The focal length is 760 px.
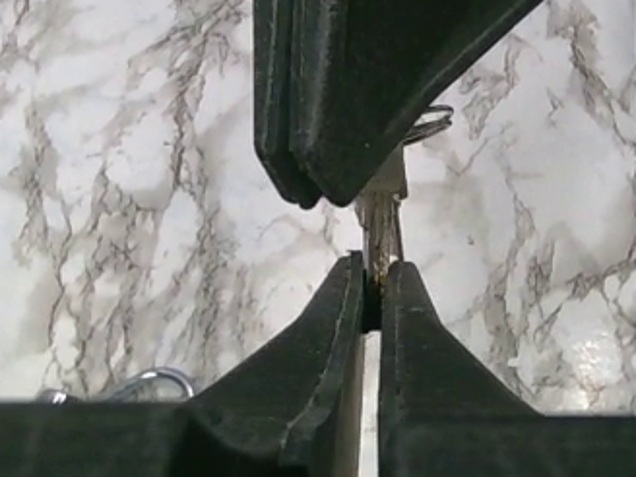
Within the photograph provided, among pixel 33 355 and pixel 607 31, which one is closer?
pixel 33 355

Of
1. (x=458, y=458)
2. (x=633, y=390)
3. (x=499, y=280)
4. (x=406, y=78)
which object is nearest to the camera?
(x=458, y=458)

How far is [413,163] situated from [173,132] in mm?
167

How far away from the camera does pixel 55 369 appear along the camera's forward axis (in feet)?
1.496

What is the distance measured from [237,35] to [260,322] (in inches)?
9.27

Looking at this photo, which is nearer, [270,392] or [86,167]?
[270,392]

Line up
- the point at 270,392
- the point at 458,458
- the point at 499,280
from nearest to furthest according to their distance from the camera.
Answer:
1. the point at 458,458
2. the point at 270,392
3. the point at 499,280

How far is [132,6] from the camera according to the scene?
0.599m

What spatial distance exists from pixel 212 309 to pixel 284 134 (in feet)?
1.183

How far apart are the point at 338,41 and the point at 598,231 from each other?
402 mm

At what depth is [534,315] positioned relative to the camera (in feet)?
1.468

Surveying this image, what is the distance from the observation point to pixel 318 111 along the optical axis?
0.110 meters

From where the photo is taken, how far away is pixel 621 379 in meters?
0.424

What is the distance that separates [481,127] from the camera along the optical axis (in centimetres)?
51.8

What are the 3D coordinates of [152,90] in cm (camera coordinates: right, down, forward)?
(-11.7, -10.7, 55.5)

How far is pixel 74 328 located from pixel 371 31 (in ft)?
1.280

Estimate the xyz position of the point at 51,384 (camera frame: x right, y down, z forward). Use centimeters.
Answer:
(-14.8, 8.1, 45.2)

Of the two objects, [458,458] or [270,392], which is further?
[270,392]

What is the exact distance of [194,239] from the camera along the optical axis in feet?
1.612

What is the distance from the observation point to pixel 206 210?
50.1 centimetres

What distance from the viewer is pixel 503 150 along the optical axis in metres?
0.508

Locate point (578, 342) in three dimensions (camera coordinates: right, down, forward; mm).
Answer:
(153, 61, 437)

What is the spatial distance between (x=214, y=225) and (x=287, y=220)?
0.047 m
